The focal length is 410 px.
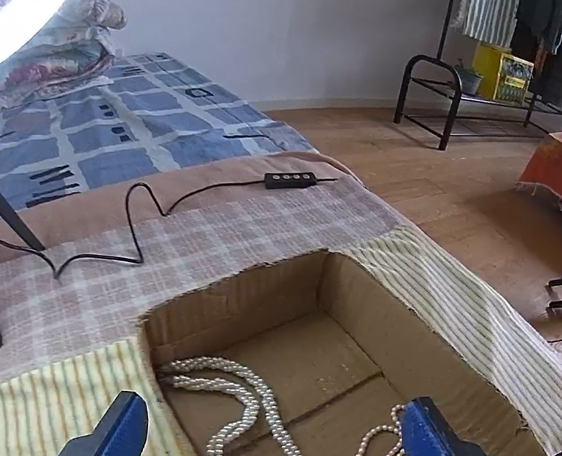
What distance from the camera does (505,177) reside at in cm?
162.3

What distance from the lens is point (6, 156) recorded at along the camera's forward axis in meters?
0.610

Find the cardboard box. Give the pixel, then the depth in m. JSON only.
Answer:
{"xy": [457, 366], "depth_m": 0.243}

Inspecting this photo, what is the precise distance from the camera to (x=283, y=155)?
0.626 meters

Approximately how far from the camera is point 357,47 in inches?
73.12

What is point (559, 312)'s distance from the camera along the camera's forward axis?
909 mm

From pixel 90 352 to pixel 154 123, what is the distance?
21.81 inches

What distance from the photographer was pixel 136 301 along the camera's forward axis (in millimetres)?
341

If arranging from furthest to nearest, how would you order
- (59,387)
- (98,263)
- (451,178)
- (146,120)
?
(451,178) → (146,120) → (98,263) → (59,387)

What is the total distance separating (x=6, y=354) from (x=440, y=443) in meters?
0.327

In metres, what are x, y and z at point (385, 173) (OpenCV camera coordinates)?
(0.371, -0.201, 1.425)

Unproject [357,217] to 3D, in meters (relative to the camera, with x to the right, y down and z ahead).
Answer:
(0.092, -0.014, 0.491)

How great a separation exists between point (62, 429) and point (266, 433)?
0.142 metres

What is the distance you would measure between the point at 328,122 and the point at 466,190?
68.4cm

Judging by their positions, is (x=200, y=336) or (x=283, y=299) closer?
(x=200, y=336)

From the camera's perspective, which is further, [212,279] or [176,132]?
[176,132]

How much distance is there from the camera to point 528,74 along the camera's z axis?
1.863m

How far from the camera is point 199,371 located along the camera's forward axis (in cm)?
27.6
